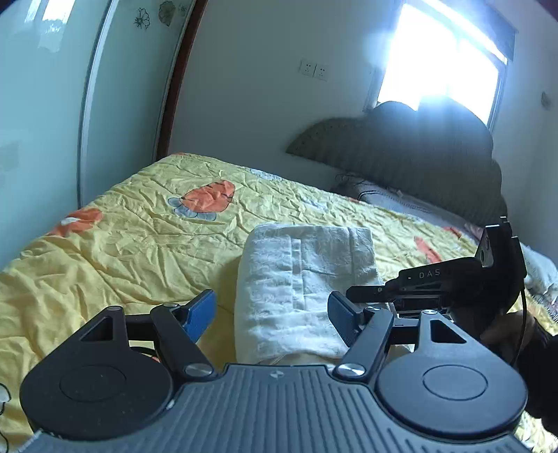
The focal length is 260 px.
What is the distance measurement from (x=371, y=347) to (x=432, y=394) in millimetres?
26

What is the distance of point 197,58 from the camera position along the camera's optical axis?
1246 mm

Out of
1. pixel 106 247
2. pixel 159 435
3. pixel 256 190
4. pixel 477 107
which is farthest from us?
pixel 477 107

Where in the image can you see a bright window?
(439, 52)

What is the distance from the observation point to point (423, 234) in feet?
2.569

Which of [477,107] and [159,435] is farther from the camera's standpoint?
[477,107]

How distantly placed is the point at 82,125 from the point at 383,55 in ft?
5.406

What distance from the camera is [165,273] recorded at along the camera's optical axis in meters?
0.292

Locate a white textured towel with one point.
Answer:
(299, 278)

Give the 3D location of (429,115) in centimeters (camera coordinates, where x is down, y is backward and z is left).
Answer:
(-77.5, -135.9, -100.1)

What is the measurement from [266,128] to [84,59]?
111.1cm

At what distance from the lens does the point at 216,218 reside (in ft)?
1.473

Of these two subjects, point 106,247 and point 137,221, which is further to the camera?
point 137,221

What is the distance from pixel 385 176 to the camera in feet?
5.060

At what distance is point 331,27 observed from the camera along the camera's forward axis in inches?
46.42

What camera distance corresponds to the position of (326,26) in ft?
3.865

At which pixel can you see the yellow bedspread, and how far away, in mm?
(139,251), 306 mm

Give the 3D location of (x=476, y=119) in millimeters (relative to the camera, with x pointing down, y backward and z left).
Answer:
(-834, -1344, -1465)

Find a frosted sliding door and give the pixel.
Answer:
(45,104)

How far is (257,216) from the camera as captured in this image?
0.505m

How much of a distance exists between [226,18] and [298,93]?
672 millimetres

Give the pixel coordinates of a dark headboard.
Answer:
(400, 153)
